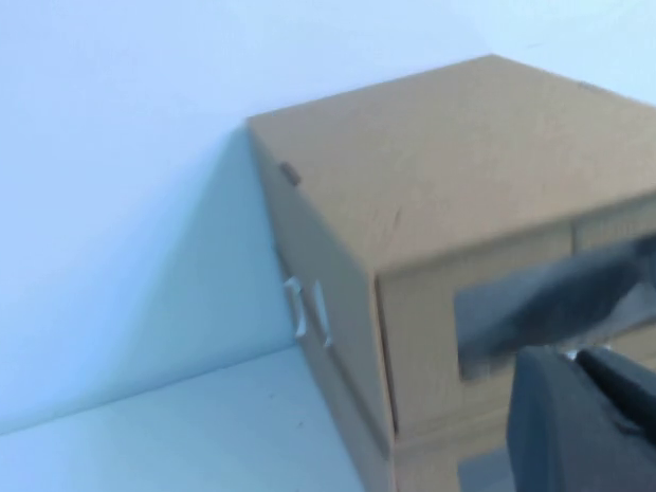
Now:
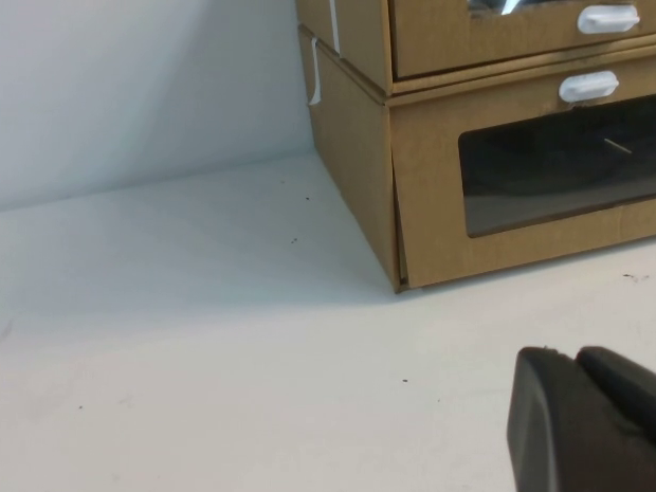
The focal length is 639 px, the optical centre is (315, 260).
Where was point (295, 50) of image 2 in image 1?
[272, 259]
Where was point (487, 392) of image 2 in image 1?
out of view
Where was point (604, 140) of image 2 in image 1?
hidden
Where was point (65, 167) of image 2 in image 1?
[52, 393]
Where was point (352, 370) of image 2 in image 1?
out of view
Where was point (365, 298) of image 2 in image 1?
out of view
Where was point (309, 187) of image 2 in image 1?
[299, 403]
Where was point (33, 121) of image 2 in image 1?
[18, 359]
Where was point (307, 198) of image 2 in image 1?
[299, 421]
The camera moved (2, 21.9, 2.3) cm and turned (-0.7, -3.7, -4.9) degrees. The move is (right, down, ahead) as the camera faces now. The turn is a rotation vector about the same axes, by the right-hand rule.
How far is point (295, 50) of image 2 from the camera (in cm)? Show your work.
Match in image 1: (272, 259)
Lens distortion: small
With the camera's turn undone = (272, 259) rotated by (0.7, 3.7, 4.9) degrees = (314, 249)
Parallax in y = 249 - 50 = 199 px
Pixels from centre = 249 - 260 = -11 px
Depth = (focal length · move down - pixels from centre · move ahead) / parallax = (639 · 21.9 - (-11) · 2.3) / 199 = (13994.1 - (-25.3)) / 199 = 14019.4 / 199 = 70.4 cm
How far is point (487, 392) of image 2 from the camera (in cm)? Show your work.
Match in image 1: out of view, so can't triangulate
Estimated depth ≈ 36.6 cm
